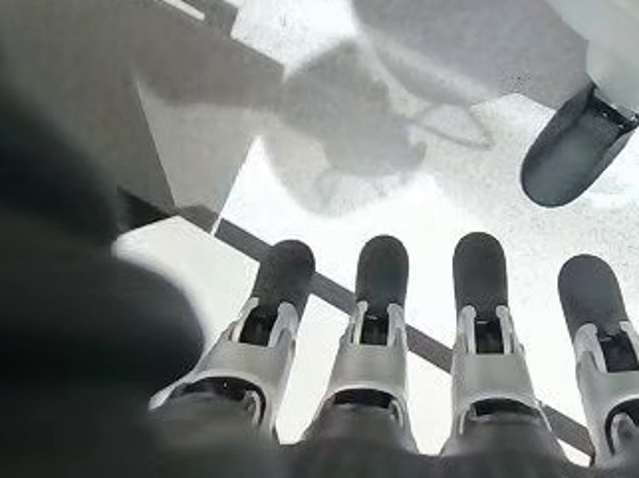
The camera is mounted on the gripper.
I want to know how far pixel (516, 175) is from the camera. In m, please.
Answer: About 0.556 m
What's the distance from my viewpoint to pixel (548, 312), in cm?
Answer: About 56.9 cm
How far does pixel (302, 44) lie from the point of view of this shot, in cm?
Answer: About 60.5 cm
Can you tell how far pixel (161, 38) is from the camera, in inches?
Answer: About 26.0 in
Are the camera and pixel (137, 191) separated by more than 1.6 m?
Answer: No
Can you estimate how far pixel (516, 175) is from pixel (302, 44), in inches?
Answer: About 9.8 in
